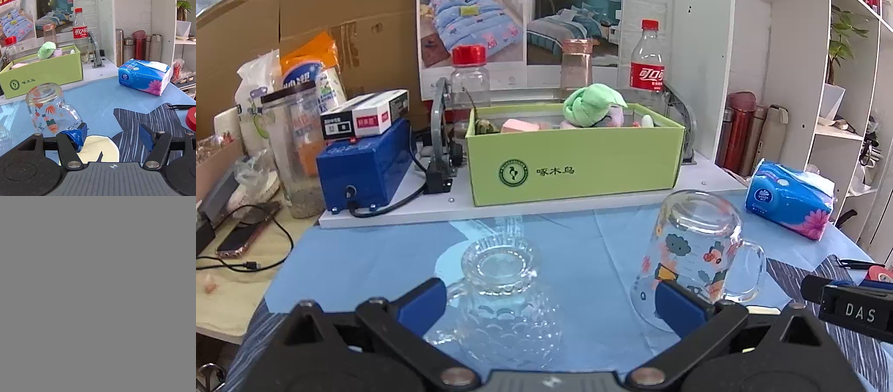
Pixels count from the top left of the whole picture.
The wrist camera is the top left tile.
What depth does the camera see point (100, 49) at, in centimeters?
62.0 cm
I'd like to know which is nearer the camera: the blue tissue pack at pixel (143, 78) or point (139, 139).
point (139, 139)
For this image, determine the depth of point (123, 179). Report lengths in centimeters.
4.7 cm
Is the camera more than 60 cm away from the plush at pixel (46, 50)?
nope
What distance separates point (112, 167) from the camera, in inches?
2.2 in
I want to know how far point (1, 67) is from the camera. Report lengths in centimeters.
41.5 cm
